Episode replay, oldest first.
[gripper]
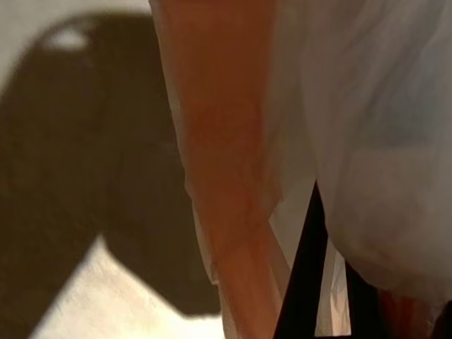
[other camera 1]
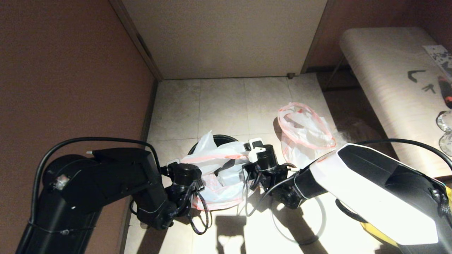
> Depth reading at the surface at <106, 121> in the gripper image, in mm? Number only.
392
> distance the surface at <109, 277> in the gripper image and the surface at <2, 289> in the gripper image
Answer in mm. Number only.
75
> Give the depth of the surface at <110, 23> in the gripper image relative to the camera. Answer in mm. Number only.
383
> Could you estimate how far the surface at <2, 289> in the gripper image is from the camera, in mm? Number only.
421
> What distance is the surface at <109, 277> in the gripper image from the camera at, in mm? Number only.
405
